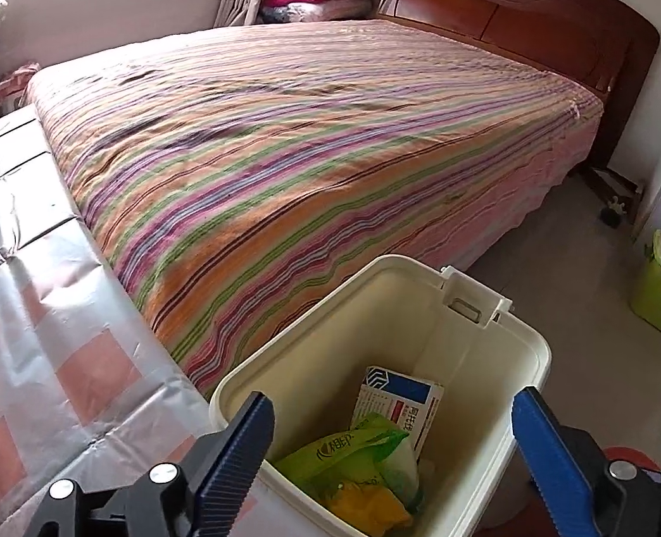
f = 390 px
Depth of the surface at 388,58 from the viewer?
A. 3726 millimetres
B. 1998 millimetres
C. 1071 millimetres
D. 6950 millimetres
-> C
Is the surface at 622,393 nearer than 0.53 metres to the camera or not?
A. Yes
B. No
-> B
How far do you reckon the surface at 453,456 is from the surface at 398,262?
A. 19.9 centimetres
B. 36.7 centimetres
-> A
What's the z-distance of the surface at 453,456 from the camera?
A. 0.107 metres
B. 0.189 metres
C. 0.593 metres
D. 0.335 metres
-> D
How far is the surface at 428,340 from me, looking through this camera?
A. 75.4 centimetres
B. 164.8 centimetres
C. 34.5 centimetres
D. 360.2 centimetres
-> C
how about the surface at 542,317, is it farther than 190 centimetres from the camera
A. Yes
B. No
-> B
